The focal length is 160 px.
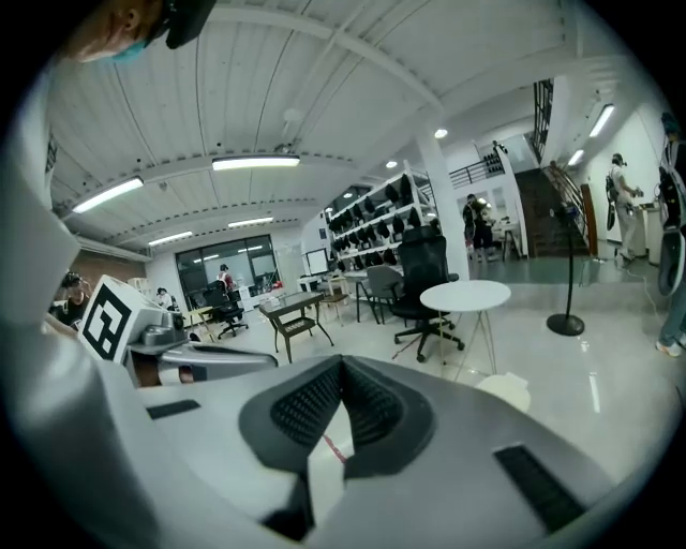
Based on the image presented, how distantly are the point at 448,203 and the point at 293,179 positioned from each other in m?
2.906

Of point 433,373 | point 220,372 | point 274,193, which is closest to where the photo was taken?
point 220,372

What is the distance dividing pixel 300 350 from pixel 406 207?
7.088 feet

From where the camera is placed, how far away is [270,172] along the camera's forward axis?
2486 mm

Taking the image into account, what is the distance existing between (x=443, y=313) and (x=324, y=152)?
9.749 feet

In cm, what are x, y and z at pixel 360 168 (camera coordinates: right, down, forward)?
(30.3, -218.4, 285.8)

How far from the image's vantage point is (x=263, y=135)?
63.23 inches

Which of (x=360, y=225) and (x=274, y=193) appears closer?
(x=360, y=225)

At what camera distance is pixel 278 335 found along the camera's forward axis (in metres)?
2.438

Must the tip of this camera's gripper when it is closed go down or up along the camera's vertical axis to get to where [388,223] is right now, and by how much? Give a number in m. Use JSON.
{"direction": "up", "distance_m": 0.853}

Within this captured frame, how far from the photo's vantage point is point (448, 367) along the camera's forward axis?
1.043m

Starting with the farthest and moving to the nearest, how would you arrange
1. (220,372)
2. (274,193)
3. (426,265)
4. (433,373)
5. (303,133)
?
1. (274,193)
2. (303,133)
3. (426,265)
4. (433,373)
5. (220,372)

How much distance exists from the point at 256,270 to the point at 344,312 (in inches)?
126.18

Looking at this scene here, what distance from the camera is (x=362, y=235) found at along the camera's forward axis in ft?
8.215

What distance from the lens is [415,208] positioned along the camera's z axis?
1703mm

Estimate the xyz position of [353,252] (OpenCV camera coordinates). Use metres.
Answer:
(0.140, -0.465, 2.901)

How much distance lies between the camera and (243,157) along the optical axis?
1520 millimetres

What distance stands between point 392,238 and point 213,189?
3.367 metres

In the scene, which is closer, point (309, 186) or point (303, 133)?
point (303, 133)

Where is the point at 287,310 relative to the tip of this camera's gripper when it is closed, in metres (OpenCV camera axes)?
(-0.546, 0.257, 1.374)

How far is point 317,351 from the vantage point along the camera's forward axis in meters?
1.772

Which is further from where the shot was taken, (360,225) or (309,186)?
(309,186)

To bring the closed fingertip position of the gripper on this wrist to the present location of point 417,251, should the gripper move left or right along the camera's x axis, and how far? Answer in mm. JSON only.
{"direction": "right", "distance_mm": 744}

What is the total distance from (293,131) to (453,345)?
124.82 inches

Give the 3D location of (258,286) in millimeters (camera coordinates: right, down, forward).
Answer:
(-2604, 262, 4509)

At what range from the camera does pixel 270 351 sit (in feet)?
6.392

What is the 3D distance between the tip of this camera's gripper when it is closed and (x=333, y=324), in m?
2.443
